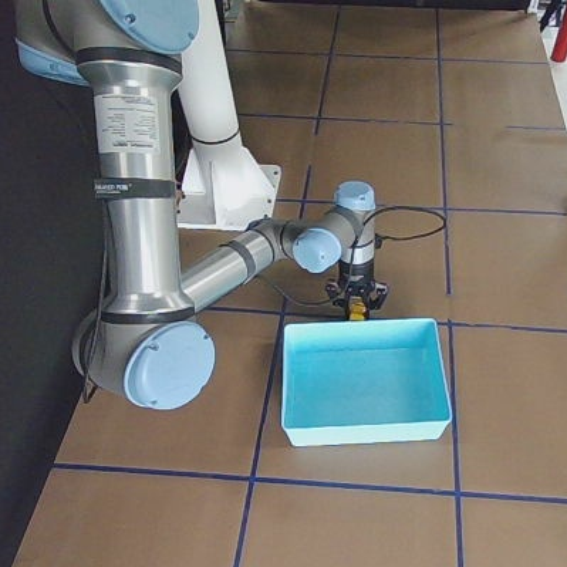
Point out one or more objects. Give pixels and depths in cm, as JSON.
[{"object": "red fire extinguisher", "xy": [560, 50], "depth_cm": 209.5}]
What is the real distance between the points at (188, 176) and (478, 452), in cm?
103.6
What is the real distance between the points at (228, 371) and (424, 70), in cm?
136.4
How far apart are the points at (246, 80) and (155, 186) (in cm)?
143.2
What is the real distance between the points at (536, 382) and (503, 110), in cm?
105.2
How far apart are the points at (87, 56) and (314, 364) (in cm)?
73.1
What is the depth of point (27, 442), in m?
1.124
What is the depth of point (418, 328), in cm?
114.6
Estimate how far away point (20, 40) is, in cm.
64.4
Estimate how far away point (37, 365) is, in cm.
111.9
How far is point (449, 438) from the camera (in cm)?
107.1
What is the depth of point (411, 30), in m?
2.060
